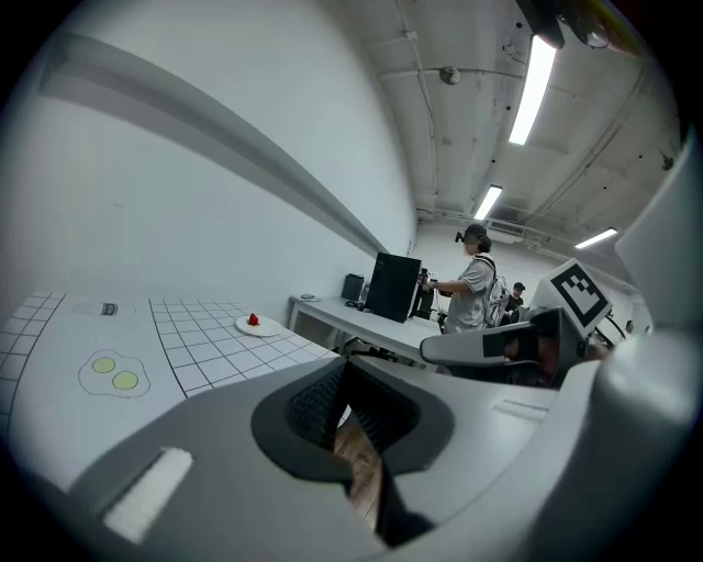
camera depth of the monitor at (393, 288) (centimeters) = 117
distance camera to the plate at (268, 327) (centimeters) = 51
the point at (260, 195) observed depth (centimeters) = 73
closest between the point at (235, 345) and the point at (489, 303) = point at (235, 345)
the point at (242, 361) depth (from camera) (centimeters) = 30
